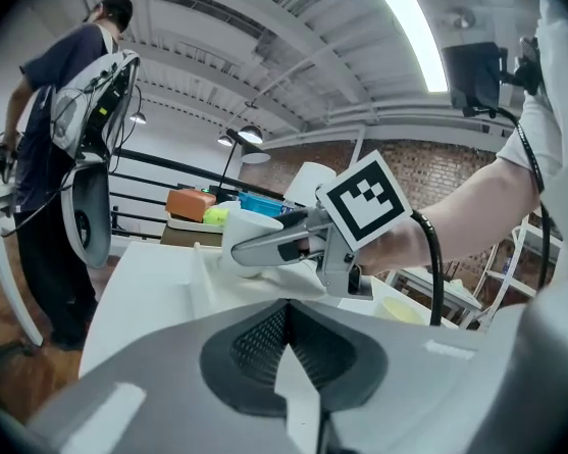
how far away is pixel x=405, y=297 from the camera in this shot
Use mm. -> Approximately 457 millimetres.
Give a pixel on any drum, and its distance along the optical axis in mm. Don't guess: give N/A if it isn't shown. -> N/A
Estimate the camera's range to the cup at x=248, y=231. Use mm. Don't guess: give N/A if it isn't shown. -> It's about 176 millimetres away.
